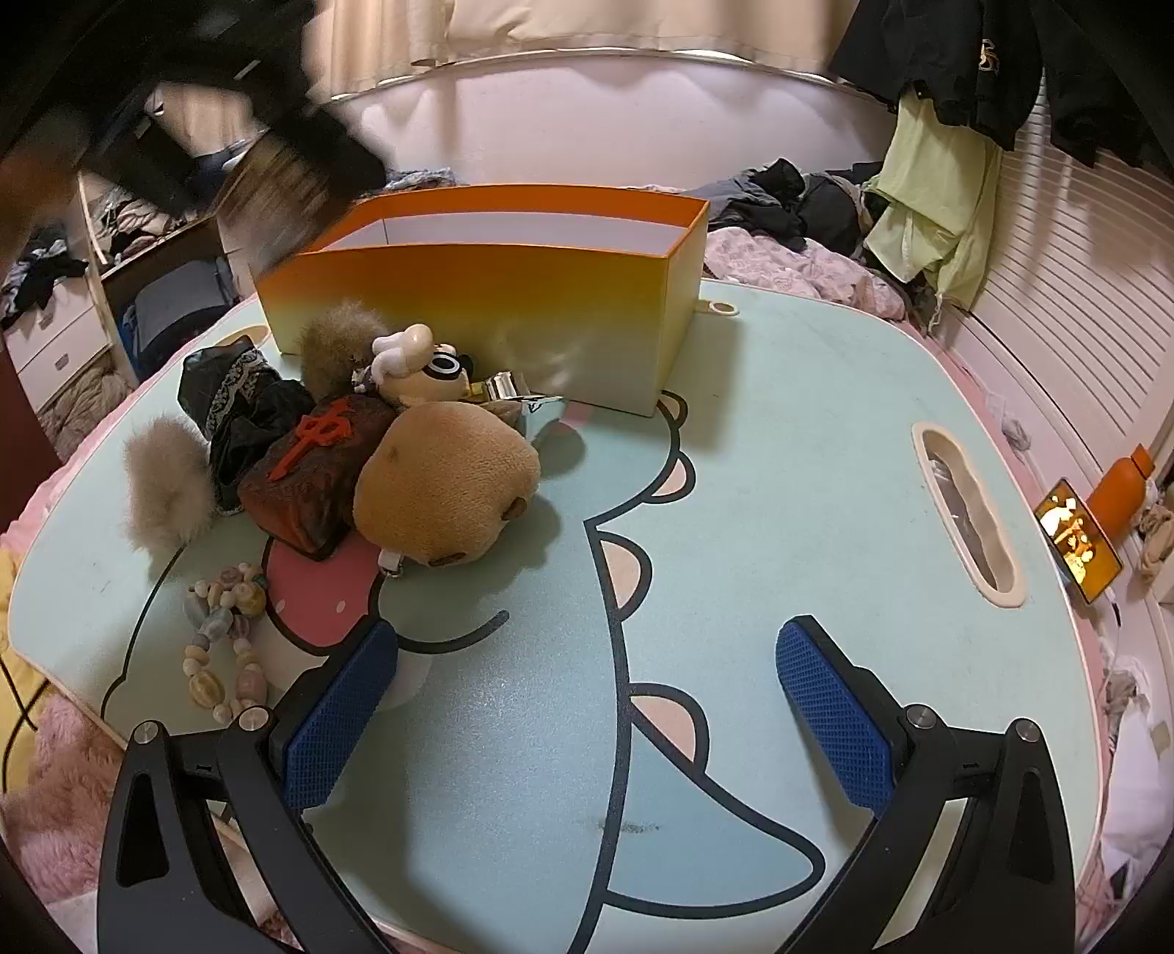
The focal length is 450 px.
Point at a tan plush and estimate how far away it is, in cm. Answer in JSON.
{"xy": [450, 475], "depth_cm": 11.3}
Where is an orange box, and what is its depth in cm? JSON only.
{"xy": [569, 286], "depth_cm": 14.6}
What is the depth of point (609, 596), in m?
0.12
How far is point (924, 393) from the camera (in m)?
0.19
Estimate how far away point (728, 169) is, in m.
1.02
